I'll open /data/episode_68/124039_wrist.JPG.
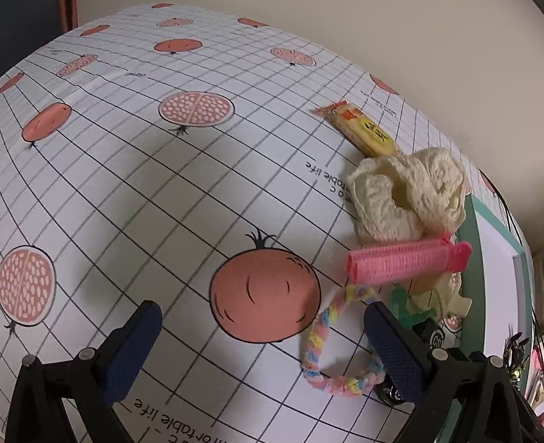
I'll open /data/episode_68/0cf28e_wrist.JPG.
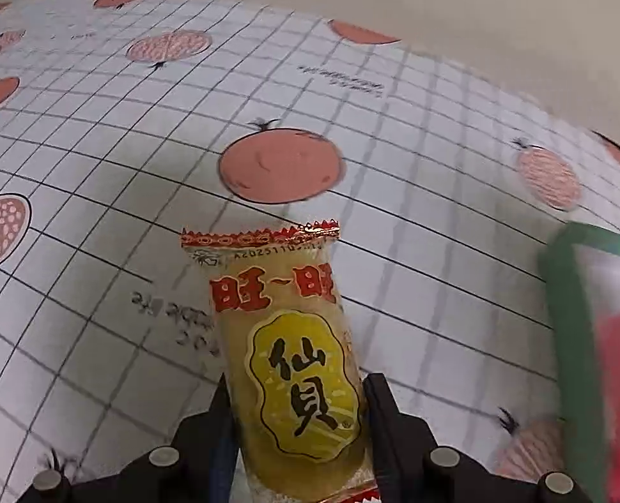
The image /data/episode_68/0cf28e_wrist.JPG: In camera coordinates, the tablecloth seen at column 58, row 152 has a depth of 20.8 cm.
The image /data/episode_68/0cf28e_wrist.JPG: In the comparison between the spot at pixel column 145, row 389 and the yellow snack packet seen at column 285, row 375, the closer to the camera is the yellow snack packet seen at column 285, row 375.
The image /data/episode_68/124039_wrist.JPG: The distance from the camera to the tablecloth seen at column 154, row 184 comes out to 15.5 cm.
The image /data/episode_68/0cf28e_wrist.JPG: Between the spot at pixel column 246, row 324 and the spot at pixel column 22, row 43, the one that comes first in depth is the spot at pixel column 246, row 324.
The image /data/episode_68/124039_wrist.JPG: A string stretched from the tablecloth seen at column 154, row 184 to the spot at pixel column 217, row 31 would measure 34.3 cm.
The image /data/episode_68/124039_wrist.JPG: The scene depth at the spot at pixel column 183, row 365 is 10.9 cm.
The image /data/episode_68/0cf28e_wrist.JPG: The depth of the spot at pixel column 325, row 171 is 21.7 cm.
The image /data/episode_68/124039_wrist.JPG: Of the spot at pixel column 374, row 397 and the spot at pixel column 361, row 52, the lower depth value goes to the spot at pixel column 374, row 397.
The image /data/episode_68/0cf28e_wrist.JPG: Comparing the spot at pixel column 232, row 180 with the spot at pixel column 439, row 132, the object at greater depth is the spot at pixel column 439, row 132.
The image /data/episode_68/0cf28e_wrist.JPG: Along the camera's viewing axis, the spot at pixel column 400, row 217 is 20.6 cm out.
